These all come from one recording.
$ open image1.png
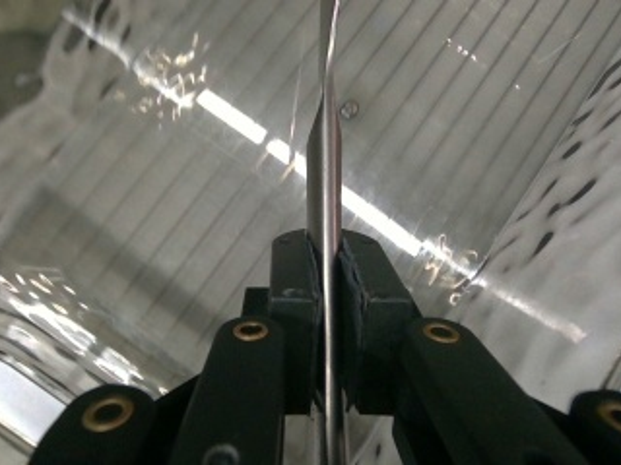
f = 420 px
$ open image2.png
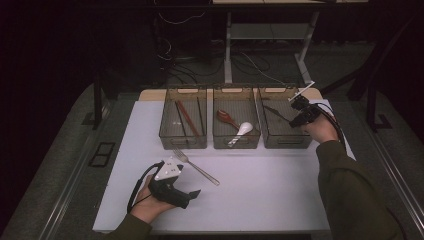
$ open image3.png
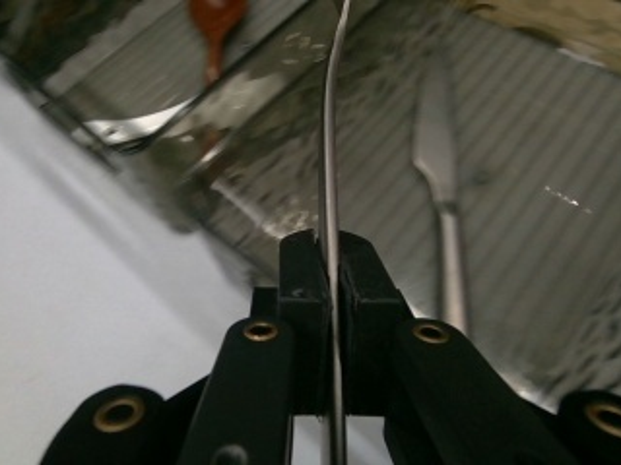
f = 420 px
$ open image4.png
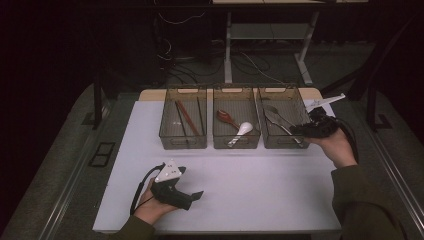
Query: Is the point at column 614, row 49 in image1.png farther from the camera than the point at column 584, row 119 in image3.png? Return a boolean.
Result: false
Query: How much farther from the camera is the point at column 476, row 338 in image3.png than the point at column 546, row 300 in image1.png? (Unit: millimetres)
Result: 79 millimetres
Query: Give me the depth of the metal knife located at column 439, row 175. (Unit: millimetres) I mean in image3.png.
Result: approximately 232 millimetres
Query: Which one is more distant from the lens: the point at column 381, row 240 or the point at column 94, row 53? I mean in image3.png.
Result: the point at column 94, row 53
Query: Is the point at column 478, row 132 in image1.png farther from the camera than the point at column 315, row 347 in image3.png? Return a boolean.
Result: true
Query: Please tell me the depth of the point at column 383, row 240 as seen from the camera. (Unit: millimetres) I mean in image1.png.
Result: approximately 159 millimetres
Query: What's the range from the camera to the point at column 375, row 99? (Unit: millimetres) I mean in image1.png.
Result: approximately 163 millimetres
